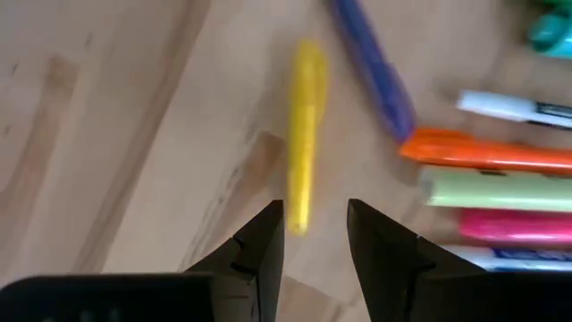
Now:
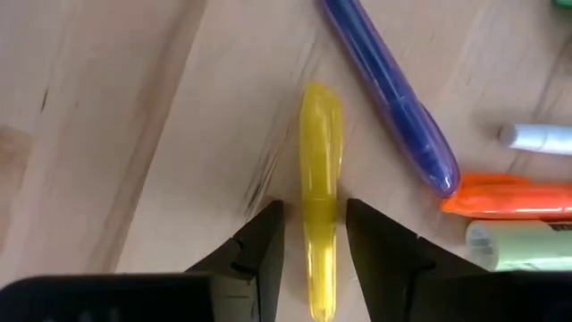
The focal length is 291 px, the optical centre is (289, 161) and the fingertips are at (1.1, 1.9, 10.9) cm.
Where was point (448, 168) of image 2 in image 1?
[405, 120]
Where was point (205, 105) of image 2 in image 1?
[218, 55]
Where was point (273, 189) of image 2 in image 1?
[266, 125]
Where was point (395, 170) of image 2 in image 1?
[366, 119]
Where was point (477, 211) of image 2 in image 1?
[426, 157]
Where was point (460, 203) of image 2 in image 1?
[413, 149]
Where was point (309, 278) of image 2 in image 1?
[288, 197]
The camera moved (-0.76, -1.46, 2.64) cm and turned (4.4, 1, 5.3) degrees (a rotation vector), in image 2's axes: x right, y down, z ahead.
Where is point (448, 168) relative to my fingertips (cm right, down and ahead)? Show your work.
Match in image 1: (405, 120)
Lens distortion: small
Corrected for the turn = (405, 120) rotated by (-4.4, -1, -5.3) degrees = (395, 133)
Parallax in x = 395 - 448 = -53 px
Pixels from centre = 395 - 289 = 106 px
Depth = (focal length * move right - pixels from centre * move ahead) / parallax = (291 * (-0.76) - 106 * 2.64) / (-53) = (-221.16 - 279.84) / (-53) = -501 / (-53) = 9.5 cm
Right of the camera = (x - centre x) * depth / focal length = (448 - 289) * 9.5 / 291 = 5.2 cm
Down from the camera = (y - centre y) * depth / focal length = (168 - 161) * 9.5 / 291 = 0.2 cm
From the fingertips = (right, down, depth) - fingertips = (5.2, 0.2, 9.5) - (1.1, 1.9, 10.9) = (4.1, -1.7, -1.4) cm
Would the fingertips close on that exact spot? no
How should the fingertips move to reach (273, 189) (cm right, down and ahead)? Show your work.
Match in image 1: (266, 125)
Lens distortion: small
Corrected for the turn = (266, 125) rotated by (-4.4, -1, -5.3) degrees = (259, 150)
Parallax in y = 150 - 189 = -39 px
Pixels from centre = 150 - 161 = -11 px
Depth = (focal length * move down - pixels from centre * move ahead) / parallax = (291 * (-1.46) - (-11) * 2.64) / (-39) = (-424.86 - (-29.04)) / (-39) = -395.82 / (-39) = 10.1 cm
Right of the camera = (x - centre x) * depth / focal length = (273 - 289) * 10.1 / 291 = -0.6 cm
Down from the camera = (y - centre y) * depth / focal length = (189 - 161) * 10.1 / 291 = 1.0 cm
From the fingertips = (right, down, depth) - fingertips = (-0.6, 1.0, 10.1) - (1.1, 1.9, 10.9) = (-1.7, -0.9, -0.8) cm
Would the fingertips close on that exact spot? maybe
